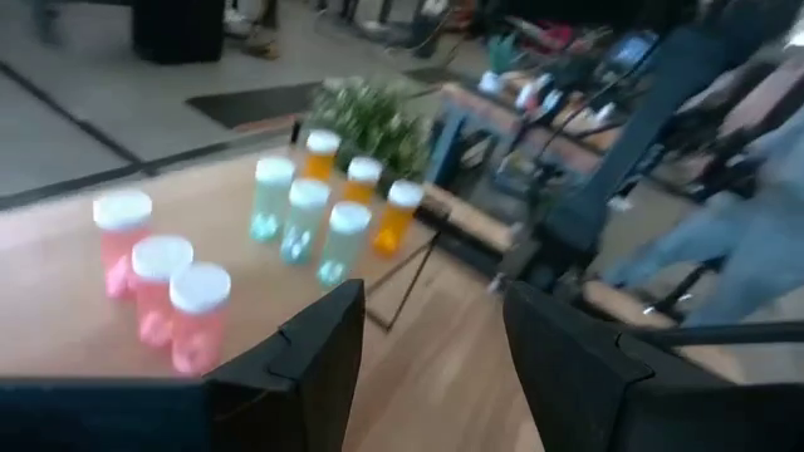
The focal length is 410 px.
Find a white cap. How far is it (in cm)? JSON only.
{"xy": [202, 281], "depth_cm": 19.4}
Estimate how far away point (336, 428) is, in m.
0.07
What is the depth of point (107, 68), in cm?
263.0
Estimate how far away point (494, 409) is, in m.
0.45
